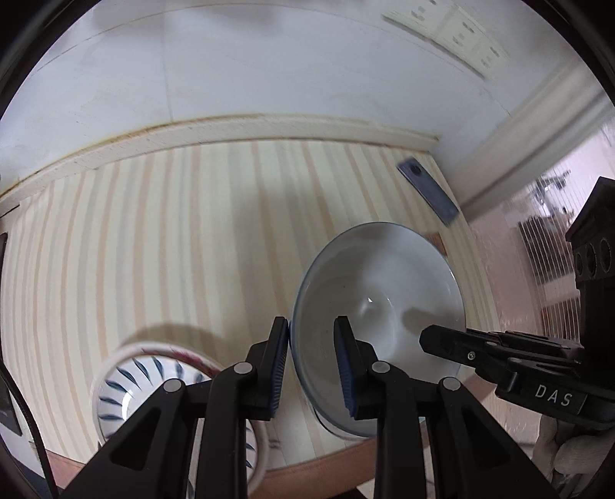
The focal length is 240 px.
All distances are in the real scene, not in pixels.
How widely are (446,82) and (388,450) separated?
1.596 feet

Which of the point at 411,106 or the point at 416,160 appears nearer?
the point at 411,106

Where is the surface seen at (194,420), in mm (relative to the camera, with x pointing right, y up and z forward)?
(-41, -57, 62)

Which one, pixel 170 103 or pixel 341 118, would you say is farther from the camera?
pixel 341 118

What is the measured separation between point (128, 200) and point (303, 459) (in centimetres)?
41.3

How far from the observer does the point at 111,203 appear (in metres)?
0.24

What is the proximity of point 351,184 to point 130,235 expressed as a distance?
335 millimetres

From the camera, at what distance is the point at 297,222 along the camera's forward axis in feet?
1.02

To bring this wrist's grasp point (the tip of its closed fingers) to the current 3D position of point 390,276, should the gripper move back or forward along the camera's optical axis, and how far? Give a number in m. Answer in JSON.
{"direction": "forward", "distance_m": 0.027}

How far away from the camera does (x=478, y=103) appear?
0.32 metres

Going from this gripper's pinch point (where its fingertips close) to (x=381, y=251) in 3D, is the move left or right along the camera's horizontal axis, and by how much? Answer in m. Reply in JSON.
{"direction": "right", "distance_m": 0.048}

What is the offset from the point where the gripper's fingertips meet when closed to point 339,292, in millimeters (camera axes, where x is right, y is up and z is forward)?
(21, 13, 27)

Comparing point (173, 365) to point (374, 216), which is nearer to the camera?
point (173, 365)

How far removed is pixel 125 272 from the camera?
0.744 feet

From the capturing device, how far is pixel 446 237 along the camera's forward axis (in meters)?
0.39

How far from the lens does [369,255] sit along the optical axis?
0.505ft

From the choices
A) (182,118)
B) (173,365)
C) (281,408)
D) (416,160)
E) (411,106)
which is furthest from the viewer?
(416,160)

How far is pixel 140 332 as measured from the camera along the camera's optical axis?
21.2 centimetres

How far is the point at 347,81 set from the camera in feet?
0.91

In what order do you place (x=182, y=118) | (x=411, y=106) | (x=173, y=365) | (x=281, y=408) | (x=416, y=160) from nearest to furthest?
(x=173, y=365), (x=281, y=408), (x=182, y=118), (x=411, y=106), (x=416, y=160)

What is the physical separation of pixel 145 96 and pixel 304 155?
26.8 centimetres

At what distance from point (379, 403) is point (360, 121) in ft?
1.41

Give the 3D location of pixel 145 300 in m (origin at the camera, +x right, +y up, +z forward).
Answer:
(-0.193, -0.047, 0.226)

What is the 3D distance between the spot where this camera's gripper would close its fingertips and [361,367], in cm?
5.3

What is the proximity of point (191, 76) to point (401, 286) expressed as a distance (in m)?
0.34

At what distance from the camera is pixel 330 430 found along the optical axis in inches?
9.16

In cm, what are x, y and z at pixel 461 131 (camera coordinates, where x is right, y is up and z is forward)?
(35.3, 29.9, 39.9)
